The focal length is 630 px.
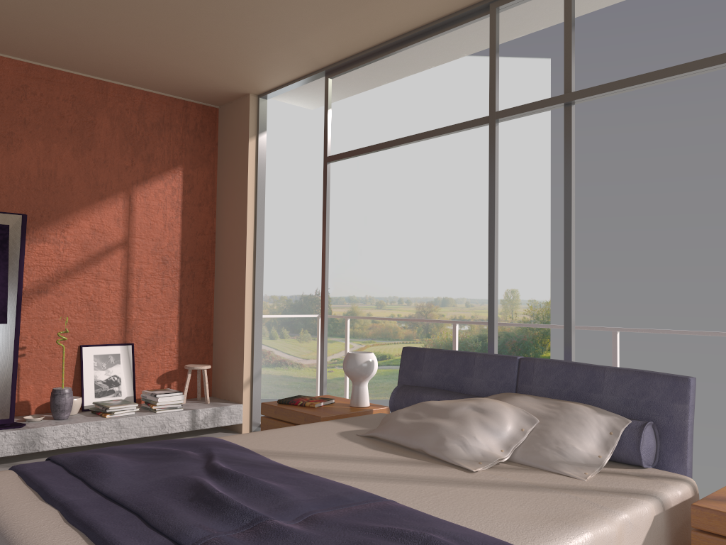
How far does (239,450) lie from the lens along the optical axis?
2693 millimetres

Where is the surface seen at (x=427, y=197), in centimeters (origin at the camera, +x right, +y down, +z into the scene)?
(235, -274, 2306)

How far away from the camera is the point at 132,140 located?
5.72 m

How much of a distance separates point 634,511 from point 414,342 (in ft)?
68.3

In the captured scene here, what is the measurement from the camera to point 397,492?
7.23 ft

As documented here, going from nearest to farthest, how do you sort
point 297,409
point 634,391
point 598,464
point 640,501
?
point 640,501 < point 598,464 < point 634,391 < point 297,409

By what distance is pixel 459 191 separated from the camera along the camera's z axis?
23.1 meters

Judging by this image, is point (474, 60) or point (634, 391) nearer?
point (634, 391)

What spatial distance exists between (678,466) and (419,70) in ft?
12.3

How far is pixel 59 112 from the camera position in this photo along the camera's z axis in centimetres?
530

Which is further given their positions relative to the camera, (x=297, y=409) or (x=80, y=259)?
(x=80, y=259)

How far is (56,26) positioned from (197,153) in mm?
1852

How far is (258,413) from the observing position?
584 centimetres

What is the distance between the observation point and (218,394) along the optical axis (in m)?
6.09

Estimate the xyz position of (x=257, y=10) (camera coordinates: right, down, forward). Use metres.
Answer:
(-0.70, -1.75, 4.20)

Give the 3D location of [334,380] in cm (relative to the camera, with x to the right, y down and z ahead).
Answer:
(-101, 389, 2261)

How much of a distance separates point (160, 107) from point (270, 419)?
339 centimetres

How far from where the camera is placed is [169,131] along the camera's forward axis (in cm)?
596

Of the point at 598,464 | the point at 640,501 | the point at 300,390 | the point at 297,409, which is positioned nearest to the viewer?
the point at 640,501

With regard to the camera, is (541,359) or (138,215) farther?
(138,215)

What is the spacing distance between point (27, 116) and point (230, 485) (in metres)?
4.28

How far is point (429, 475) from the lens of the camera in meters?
2.43

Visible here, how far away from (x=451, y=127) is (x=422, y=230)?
18.8 m
